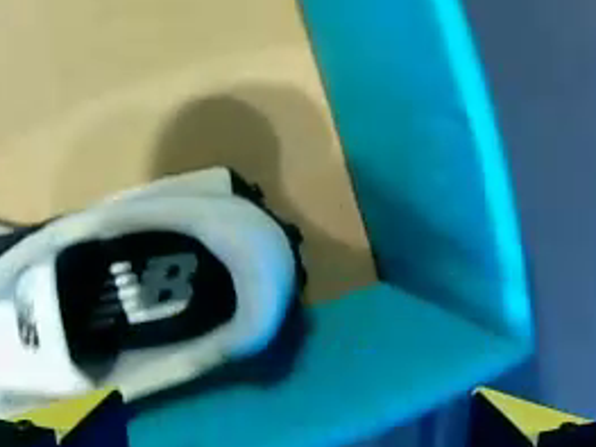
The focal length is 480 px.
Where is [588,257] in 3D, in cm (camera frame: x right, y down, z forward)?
(23.1, 2.7, 33.0)

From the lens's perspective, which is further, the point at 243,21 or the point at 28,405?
the point at 243,21

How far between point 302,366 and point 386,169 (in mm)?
100

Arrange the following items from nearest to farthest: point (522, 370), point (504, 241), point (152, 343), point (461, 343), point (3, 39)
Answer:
1. point (504, 241)
2. point (461, 343)
3. point (152, 343)
4. point (3, 39)
5. point (522, 370)

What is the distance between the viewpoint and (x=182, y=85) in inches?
9.98

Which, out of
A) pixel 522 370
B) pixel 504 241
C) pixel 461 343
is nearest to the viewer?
pixel 504 241

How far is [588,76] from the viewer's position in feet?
1.047

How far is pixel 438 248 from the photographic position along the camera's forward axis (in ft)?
0.652

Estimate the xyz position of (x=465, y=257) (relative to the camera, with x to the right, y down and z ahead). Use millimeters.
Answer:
(65, 13, 178)

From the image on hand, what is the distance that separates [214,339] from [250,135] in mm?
129

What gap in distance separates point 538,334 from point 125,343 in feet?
0.951

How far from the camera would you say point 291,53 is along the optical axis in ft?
0.868

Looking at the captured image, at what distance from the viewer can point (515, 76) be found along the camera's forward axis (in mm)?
304

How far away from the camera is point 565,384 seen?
0.338 metres

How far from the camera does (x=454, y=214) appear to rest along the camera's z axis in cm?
17.6

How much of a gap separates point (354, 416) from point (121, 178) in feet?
0.585

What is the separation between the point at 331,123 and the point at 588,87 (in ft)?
0.729

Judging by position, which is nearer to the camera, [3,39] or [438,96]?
[438,96]

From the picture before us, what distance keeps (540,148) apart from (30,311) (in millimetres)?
328

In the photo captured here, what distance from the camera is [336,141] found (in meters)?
0.275

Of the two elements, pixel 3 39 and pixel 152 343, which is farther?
pixel 3 39

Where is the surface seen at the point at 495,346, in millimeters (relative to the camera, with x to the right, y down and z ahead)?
(73, 45, 163)

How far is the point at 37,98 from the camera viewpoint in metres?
0.237
